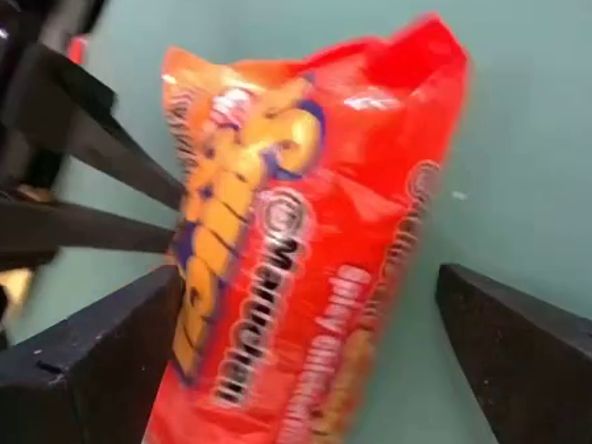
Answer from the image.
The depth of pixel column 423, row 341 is 0.113 m.
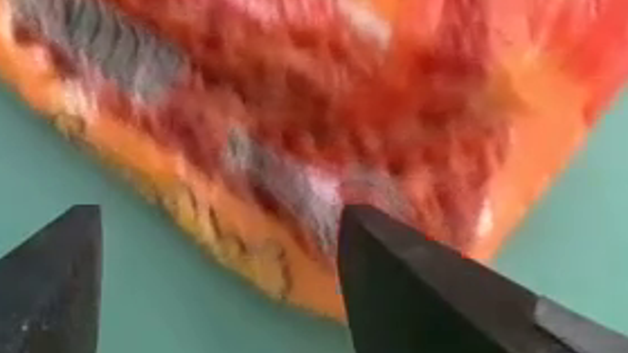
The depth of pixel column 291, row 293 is 0.135 m.
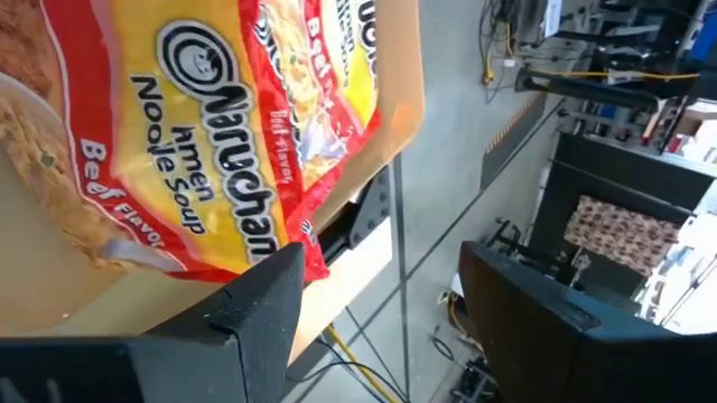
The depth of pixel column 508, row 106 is 2.966 m.
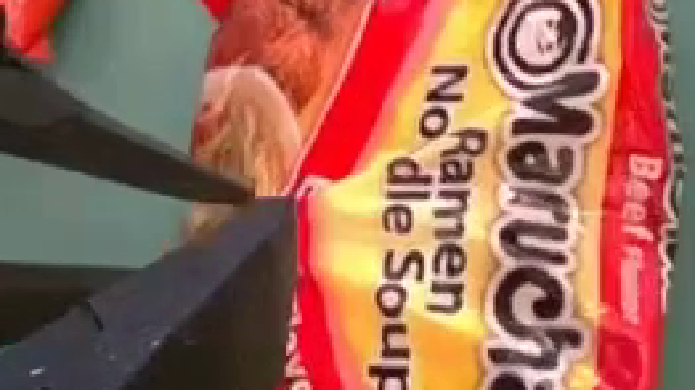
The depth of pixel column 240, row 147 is 0.199 m.
